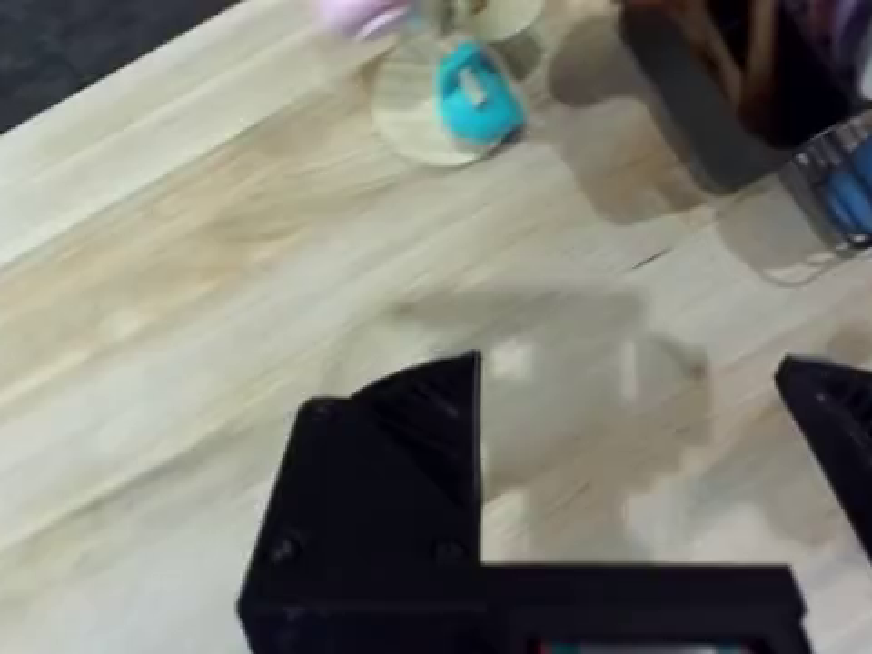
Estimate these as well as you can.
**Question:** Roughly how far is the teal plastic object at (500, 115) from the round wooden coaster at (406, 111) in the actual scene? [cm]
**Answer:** 10.6 centimetres

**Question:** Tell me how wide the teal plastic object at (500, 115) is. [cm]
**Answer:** 4.8 centimetres

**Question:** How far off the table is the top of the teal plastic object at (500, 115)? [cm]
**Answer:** 10.5 centimetres

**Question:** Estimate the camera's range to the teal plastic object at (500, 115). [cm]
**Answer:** 40.1 centimetres

